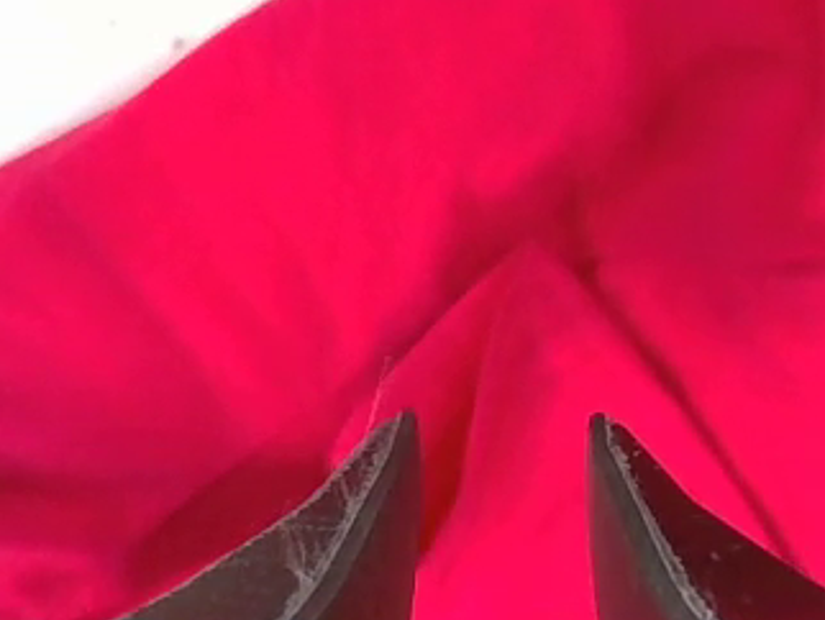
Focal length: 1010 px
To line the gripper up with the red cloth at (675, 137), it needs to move 3 cm to the right.
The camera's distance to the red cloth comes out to 17 cm.
